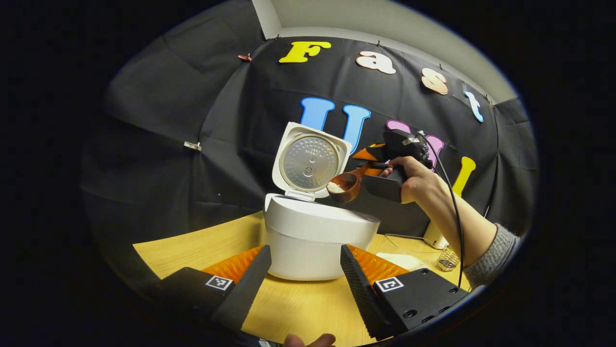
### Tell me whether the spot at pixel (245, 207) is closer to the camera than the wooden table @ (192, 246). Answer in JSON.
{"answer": false}

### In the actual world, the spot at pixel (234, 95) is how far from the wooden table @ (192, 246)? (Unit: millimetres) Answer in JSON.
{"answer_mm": 900}

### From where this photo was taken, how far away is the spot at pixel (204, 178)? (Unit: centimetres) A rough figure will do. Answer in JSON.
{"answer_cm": 71}

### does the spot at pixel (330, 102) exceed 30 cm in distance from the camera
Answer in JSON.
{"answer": true}

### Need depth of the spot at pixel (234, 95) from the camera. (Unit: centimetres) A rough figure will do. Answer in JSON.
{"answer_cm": 73}

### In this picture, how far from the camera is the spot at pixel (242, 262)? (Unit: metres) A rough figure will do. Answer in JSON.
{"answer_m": 0.10}

